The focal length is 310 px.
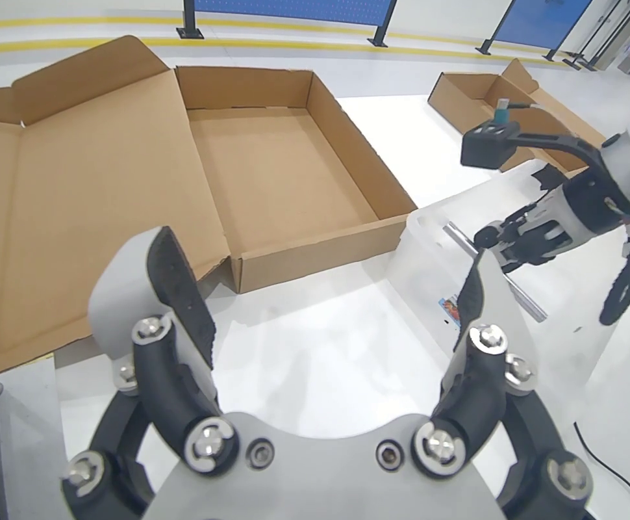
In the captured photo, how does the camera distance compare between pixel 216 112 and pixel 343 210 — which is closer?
pixel 343 210

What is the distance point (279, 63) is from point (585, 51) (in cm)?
431.2

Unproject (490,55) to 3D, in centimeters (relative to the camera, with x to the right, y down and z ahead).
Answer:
(179.6, -209.0, 295.1)

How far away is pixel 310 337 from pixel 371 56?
2.537m

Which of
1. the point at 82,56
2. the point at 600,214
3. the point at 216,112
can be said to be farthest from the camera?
the point at 216,112

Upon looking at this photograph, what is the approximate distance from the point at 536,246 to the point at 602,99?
4288mm

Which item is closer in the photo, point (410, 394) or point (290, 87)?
point (410, 394)

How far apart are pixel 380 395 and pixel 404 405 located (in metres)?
0.024

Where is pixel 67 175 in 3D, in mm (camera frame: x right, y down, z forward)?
(-265, -90, 316)

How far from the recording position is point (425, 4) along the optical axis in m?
2.283

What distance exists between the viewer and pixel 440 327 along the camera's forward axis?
321mm

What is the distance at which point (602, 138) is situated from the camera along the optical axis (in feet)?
2.346

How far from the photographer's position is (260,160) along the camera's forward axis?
0.430m

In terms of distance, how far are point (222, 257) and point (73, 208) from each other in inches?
6.81

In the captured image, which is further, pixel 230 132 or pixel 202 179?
pixel 230 132

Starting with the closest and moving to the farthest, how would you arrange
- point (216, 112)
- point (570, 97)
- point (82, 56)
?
point (82, 56) < point (216, 112) < point (570, 97)

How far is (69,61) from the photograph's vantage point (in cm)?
34.1

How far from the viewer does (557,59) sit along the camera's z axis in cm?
348.3

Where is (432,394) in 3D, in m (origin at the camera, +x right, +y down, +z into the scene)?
(0.112, 0.129, 0.302)

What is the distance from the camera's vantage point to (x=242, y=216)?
36.7cm

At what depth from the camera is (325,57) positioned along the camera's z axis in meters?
2.030

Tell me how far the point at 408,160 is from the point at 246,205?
1.001ft

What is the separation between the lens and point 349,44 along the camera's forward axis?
224.7 cm
